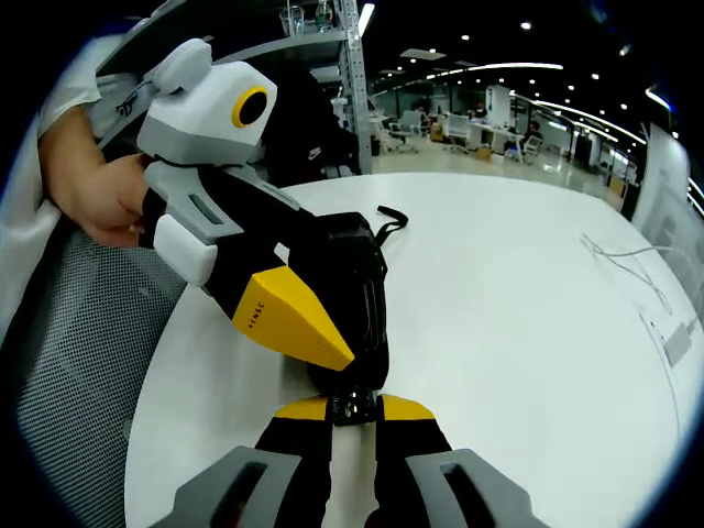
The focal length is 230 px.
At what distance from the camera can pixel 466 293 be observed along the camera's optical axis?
0.628 ft

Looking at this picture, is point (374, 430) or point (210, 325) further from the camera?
point (210, 325)

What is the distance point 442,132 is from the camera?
3.67 metres

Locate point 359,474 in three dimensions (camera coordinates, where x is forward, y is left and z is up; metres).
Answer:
(0.098, -0.003, -0.111)

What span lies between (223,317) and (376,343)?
0.16 meters

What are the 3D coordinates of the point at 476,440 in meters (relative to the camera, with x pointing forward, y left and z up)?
(0.101, -0.073, -0.097)

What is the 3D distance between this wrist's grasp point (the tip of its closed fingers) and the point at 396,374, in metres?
0.03

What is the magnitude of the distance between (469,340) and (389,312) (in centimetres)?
6.8

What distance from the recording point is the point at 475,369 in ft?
0.46

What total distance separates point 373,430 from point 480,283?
0.16 metres

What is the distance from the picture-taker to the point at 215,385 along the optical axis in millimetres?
144

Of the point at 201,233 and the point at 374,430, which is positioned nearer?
the point at 201,233

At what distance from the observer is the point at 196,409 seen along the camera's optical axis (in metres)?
0.13

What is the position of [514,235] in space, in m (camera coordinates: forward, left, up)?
(0.254, -0.213, 0.058)

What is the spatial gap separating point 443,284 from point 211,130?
0.21 meters

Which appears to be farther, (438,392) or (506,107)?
(506,107)

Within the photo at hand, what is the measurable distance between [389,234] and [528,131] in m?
5.48

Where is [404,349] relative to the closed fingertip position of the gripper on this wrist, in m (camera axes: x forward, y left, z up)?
(0.037, -0.032, 0.011)

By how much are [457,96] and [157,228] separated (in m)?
5.82

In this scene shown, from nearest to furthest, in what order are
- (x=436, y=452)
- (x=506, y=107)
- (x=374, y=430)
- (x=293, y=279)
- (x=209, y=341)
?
(x=436, y=452)
(x=293, y=279)
(x=374, y=430)
(x=209, y=341)
(x=506, y=107)

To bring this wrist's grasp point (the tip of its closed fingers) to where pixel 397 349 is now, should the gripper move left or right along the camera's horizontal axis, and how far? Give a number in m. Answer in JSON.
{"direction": "right", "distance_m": 0.027}

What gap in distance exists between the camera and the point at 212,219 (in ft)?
0.29

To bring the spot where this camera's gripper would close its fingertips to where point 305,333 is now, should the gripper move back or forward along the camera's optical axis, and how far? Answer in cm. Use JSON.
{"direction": "back", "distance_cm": 4.0}

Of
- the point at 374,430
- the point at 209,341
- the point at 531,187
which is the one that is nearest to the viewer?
the point at 374,430

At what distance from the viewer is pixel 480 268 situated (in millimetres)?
213

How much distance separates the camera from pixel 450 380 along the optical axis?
5.41 inches

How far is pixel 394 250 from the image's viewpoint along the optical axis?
0.827 feet
